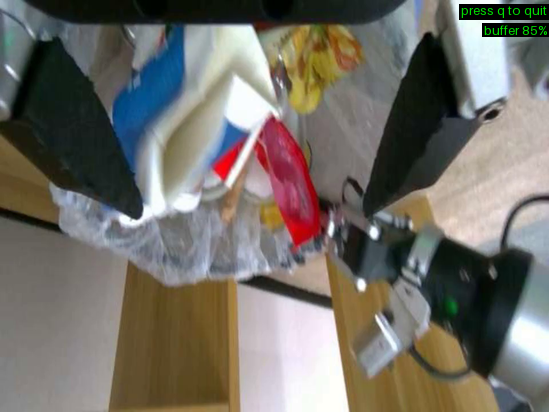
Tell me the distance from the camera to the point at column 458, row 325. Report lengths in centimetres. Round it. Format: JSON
{"estimate_cm": 17}
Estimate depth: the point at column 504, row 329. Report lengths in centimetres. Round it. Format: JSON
{"estimate_cm": 15}
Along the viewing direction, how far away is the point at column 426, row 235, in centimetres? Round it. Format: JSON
{"estimate_cm": 19}
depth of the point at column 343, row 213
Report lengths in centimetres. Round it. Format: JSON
{"estimate_cm": 22}
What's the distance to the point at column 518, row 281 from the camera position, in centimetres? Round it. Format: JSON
{"estimate_cm": 15}
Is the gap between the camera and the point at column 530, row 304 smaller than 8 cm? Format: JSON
{"estimate": false}
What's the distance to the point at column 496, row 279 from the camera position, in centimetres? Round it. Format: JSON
{"estimate_cm": 16}
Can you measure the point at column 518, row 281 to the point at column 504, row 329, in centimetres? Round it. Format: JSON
{"estimate_cm": 2}
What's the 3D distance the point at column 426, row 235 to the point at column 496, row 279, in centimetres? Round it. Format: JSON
{"estimate_cm": 4}
